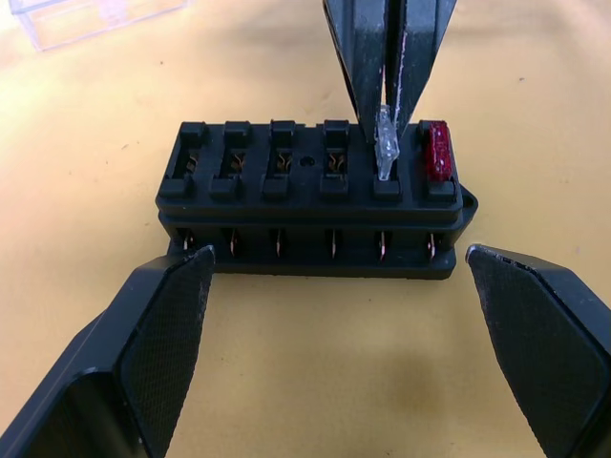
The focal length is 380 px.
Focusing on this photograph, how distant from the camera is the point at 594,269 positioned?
117 mm

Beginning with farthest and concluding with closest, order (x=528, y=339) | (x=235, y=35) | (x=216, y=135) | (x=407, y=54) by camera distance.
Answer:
1. (x=235, y=35)
2. (x=216, y=135)
3. (x=407, y=54)
4. (x=528, y=339)

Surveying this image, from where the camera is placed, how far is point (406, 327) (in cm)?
11.4

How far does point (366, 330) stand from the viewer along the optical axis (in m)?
0.114

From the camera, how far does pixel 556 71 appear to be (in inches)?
6.62

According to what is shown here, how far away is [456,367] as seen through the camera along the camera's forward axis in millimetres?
105

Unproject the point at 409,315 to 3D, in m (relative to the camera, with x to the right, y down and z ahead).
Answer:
(0.031, 0.027, 0.116)

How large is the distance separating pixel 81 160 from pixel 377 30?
13.6 centimetres

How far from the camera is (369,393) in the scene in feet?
0.342

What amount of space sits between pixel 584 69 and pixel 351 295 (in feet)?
0.497

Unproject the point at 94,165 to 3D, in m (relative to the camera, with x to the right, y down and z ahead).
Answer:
(-0.091, -0.026, 0.160)

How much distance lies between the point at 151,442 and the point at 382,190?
0.257 ft

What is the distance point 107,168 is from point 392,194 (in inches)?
4.82

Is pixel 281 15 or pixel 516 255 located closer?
pixel 516 255

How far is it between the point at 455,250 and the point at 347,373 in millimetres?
54

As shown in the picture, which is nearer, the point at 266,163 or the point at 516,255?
the point at 516,255

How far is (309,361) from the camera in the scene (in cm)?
11.1

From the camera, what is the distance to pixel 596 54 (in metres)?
0.172

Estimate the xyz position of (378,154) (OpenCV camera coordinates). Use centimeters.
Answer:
(2.0, -2.0, 10.5)

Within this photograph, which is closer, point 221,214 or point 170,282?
point 170,282

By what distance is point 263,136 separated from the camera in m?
0.125

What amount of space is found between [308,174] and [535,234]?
0.261ft

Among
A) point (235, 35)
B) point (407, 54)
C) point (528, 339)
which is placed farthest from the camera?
point (235, 35)
